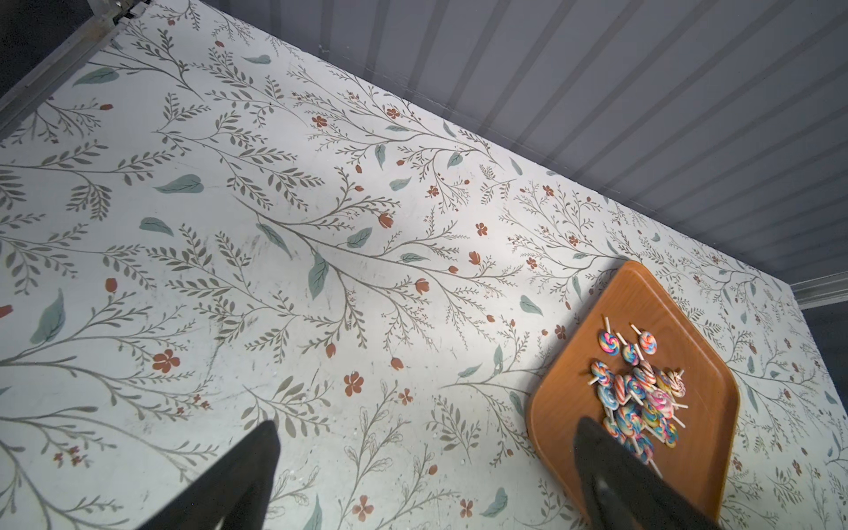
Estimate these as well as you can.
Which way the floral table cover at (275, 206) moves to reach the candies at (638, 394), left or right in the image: right.
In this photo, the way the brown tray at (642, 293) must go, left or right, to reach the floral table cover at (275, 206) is left.
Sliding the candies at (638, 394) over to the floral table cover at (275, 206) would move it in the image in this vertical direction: up.
